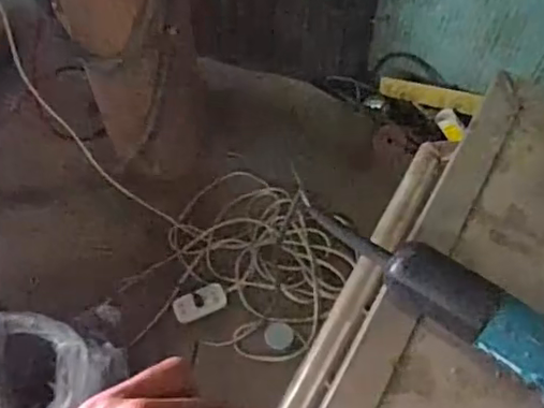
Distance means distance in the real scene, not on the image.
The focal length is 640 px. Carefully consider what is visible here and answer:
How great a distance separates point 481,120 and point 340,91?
97.9 cm

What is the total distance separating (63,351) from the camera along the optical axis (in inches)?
43.75

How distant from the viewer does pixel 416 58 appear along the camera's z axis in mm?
1561

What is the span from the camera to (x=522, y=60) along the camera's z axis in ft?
4.514

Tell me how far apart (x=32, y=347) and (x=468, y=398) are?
0.800 meters

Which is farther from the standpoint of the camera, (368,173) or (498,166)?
(368,173)

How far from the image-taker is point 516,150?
725 mm

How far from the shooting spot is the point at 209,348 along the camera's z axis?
52.68 inches

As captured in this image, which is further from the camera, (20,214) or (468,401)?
(20,214)

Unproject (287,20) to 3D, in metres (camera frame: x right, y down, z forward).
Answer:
(0.038, -0.456, 1.605)

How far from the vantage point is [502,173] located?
0.708 meters

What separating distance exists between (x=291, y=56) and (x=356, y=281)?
3.452ft

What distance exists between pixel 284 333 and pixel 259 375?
0.157 metres

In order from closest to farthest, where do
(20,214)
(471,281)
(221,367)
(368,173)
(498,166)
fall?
(471,281) < (498,166) < (221,367) < (20,214) < (368,173)

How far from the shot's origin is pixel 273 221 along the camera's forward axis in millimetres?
1544

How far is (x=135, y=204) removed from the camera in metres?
1.491

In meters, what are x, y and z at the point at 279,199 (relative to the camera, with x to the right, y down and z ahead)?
(0.019, -0.011, 1.571)

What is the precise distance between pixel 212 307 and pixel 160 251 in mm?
180

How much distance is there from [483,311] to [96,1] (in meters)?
0.841

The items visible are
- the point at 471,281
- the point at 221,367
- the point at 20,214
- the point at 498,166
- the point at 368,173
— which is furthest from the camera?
the point at 368,173

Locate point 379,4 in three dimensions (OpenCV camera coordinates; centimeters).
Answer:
(25.1, -46.3, 149.4)

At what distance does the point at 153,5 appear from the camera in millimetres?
1076

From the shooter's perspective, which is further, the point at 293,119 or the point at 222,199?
the point at 293,119
